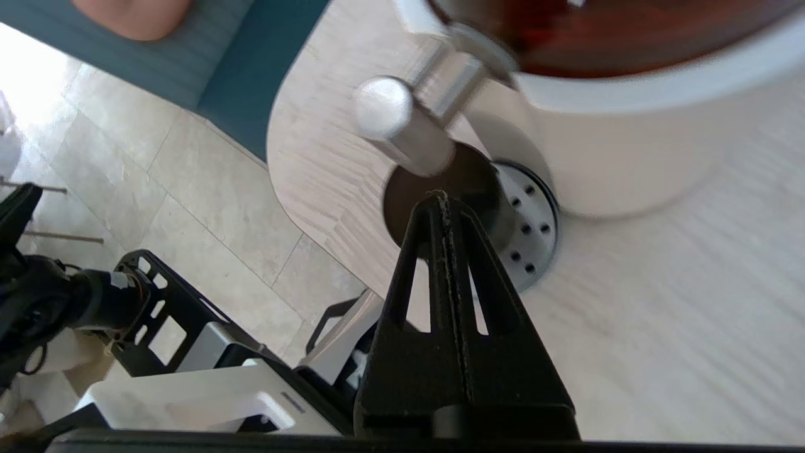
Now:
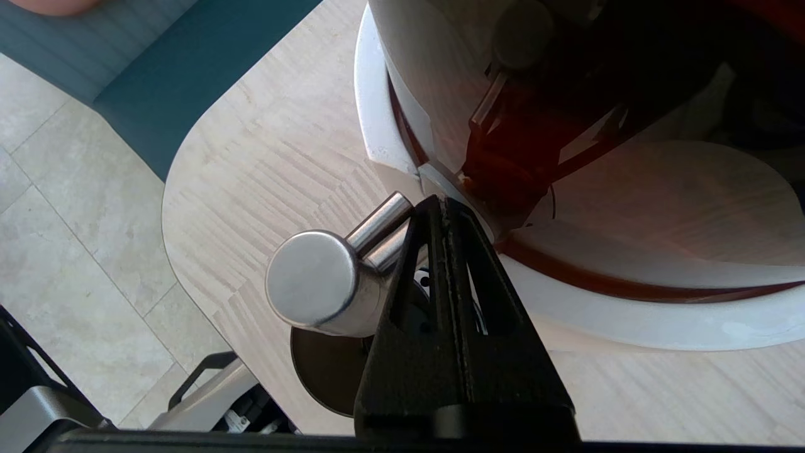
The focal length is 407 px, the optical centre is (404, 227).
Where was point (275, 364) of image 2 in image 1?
[379, 274]
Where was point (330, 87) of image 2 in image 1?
[383, 27]
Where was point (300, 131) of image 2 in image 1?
[365, 74]
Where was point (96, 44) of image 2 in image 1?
[188, 56]
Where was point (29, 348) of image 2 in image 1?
[201, 299]
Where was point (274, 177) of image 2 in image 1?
[351, 119]
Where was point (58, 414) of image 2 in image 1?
[229, 340]
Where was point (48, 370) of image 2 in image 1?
[216, 313]
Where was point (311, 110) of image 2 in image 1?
[371, 53]
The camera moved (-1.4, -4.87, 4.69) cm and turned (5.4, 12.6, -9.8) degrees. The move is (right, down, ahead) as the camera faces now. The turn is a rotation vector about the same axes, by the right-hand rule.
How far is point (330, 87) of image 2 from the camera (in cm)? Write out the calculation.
Same point in image 1: (383, 27)
Lens distortion: small
Without the rotation = (383, 27) rotated by (-5.4, -12.6, 9.8) degrees = (325, 60)
Disparity in y = 60 - 87 = -27 px
Pixels from centre = 60 - 227 = -167 px
Depth = (focal length · move down - pixels from centre · move ahead) / disparity = (407 · (-4.87) - (-167) · 4.69) / (-27) = (-1982.09 - (-783.23)) / (-27) = -1198.86 / (-27) = 44.4 cm
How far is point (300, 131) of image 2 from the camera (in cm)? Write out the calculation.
Same point in image 1: (365, 74)
Lens distortion: small
Without the rotation = (365, 74) rotated by (-5.4, -12.6, 9.8) degrees = (299, 99)
Disparity in y = 99 - 131 = -32 px
Pixels from centre = 99 - 227 = -128 px
Depth = (focal length · move down - pixels from centre · move ahead) / disparity = (407 · (-4.87) - (-128) · 4.69) / (-32) = (-1982.09 - (-600.32)) / (-32) = -1381.77 / (-32) = 43.2 cm
